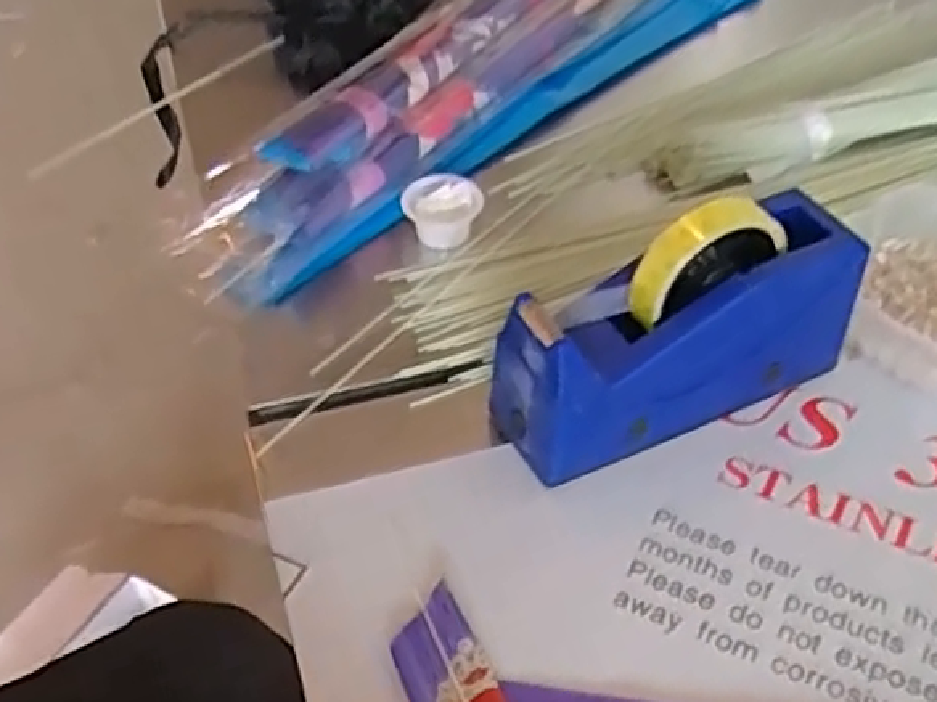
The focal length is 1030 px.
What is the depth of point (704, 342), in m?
0.533
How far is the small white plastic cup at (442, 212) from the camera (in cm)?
70.4
